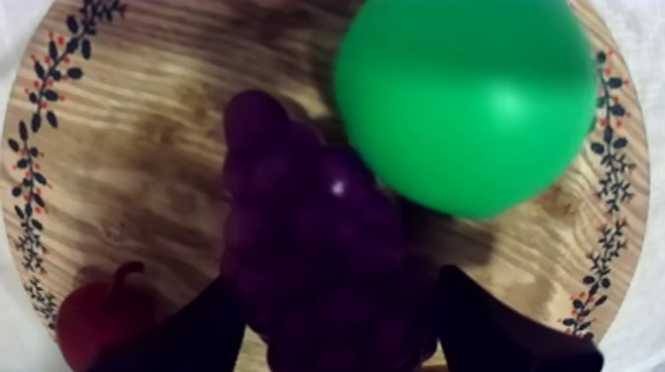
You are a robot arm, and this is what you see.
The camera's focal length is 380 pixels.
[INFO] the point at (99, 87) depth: 126 millimeters
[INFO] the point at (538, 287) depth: 159 millimeters
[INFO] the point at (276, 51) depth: 126 millimeters
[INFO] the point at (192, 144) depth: 139 millimeters
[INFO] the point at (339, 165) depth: 107 millimeters
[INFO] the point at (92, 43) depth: 118 millimeters
